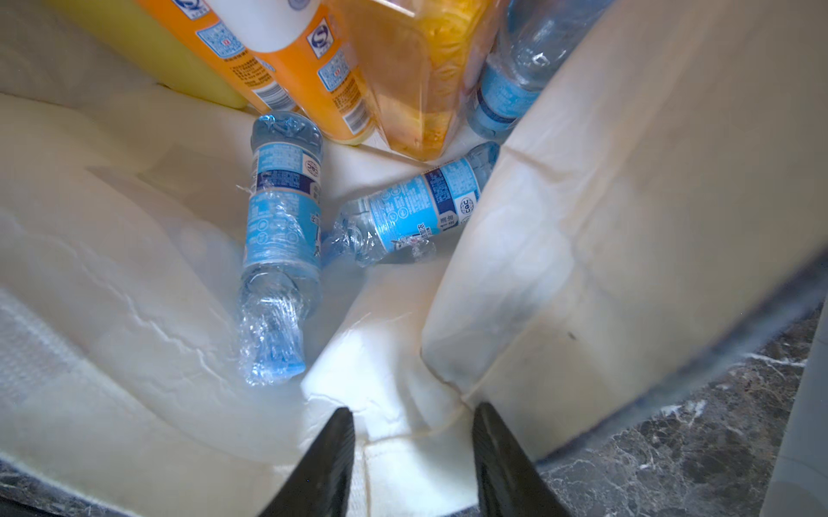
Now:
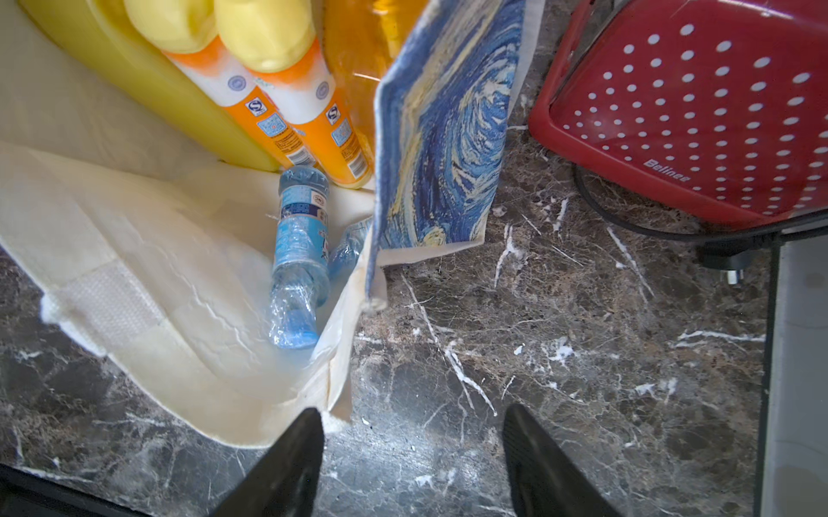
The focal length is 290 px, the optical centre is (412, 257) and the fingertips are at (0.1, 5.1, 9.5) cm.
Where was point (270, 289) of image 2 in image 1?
[239, 297]
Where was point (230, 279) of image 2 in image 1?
[185, 278]
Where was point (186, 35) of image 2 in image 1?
out of view
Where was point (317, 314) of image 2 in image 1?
[305, 332]
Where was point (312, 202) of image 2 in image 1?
[303, 171]
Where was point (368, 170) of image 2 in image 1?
[370, 123]
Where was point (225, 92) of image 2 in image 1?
out of view
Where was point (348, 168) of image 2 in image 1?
[343, 121]
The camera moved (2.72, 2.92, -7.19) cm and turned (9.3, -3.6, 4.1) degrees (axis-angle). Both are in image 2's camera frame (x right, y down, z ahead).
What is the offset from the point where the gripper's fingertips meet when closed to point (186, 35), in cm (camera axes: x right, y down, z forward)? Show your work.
Same point in image 1: out of view, so can't triangulate
Depth ≈ 15.7 cm
Right of the camera ≈ -12.3 cm
Down from the camera ≈ -11.2 cm
Offset = (right, down, depth) − fingertips = (-12.3, -11.2, 15.7) − (0.1, 5.1, 9.5) = (-12.4, -16.3, 6.2) cm
Would closing now pinch that exact spot? no
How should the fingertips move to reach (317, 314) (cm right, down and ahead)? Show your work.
Same point in image 1: (305, 332)
Lens distortion: small
Without the rotation = (305, 332) rotated by (-9.3, 3.6, -4.1) degrees = (327, 390)
Parallax in y = 390 − 314 = 76 px
Pixels from centre = 390 − 257 = 133 px
Depth = (focal length × move down − pixels from centre × move ahead) ÷ parallax = (290 × 2.92 − 133 × (-7.19)) ÷ 76 = (846.8 − (-956.27)) ÷ 76 = 1803.07 ÷ 76 = 23.7 cm
Right of the camera ≈ -7.8 cm
Down from the camera ≈ 4.4 cm
Offset = (right, down, depth) − fingertips = (-7.8, 4.4, 23.7) − (0.1, 5.1, 9.5) = (-7.9, -0.7, 14.2) cm
Would closing now pinch that exact spot? no
